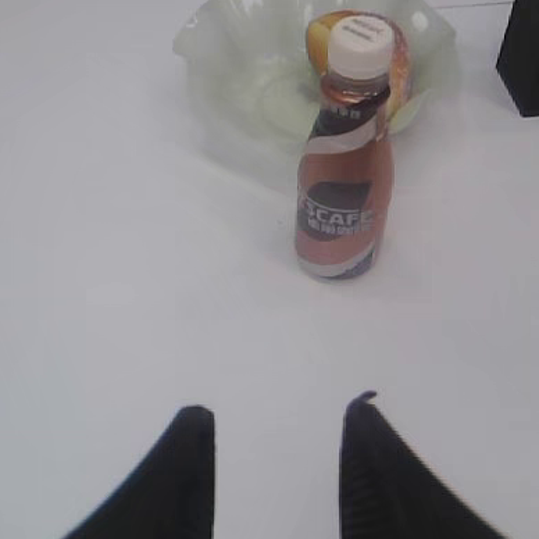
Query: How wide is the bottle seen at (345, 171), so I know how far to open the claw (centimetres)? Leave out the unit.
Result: 4.8
